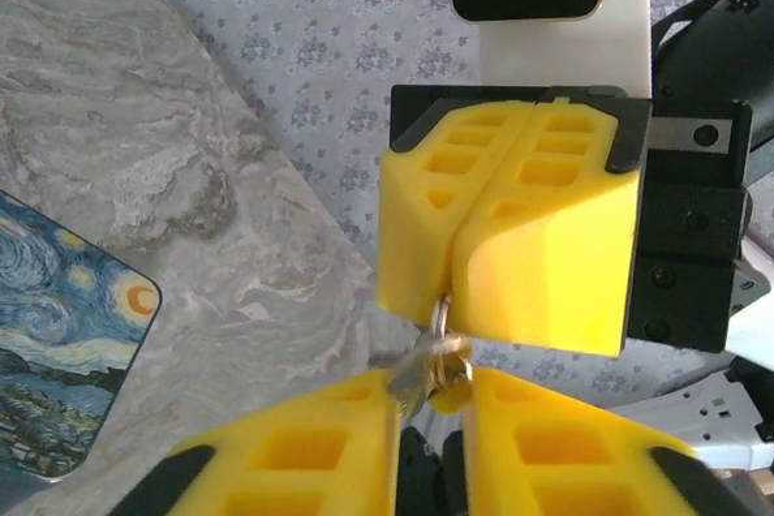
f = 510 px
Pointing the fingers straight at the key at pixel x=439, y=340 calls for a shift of 0.0 inches right and 0.8 inches up.
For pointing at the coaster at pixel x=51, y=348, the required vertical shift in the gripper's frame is down.
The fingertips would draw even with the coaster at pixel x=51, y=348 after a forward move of 5.4 inches.
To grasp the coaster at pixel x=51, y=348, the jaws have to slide left.
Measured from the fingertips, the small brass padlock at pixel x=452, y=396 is 0.6 inches away.
